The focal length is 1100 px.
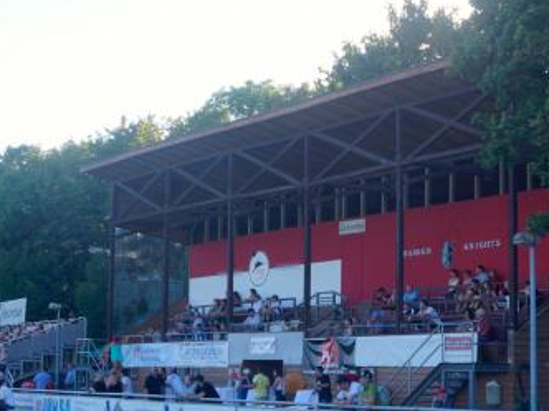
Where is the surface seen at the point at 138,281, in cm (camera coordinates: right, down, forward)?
(-677, 378, 5493)

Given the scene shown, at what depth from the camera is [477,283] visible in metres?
30.1

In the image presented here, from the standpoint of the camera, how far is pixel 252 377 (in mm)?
32479

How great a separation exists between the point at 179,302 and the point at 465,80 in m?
26.6

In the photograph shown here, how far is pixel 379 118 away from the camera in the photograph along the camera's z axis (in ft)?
98.5

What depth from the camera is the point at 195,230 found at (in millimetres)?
47324

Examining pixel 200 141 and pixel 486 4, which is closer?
pixel 486 4

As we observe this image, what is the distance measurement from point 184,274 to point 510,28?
1312 inches

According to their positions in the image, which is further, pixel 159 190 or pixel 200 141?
pixel 159 190

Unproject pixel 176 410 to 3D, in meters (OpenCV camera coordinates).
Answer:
(-2.22, 4.62, 24.81)

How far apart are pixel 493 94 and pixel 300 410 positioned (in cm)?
878

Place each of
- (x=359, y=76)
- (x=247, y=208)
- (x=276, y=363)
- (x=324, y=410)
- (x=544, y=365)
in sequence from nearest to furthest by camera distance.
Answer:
1. (x=324, y=410)
2. (x=544, y=365)
3. (x=276, y=363)
4. (x=247, y=208)
5. (x=359, y=76)

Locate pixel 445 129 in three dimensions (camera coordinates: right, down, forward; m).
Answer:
(4.33, -1.92, 27.89)

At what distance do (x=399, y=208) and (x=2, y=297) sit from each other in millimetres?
37360

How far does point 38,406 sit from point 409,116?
1317cm

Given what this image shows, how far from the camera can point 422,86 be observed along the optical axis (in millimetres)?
27829

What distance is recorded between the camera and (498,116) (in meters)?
25.6

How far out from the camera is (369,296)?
36845mm

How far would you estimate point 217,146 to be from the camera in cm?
3593

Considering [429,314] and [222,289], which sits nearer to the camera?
[429,314]

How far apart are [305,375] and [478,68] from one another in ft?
35.0

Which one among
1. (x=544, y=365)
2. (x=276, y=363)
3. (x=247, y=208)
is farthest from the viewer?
(x=247, y=208)

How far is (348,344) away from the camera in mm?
29476
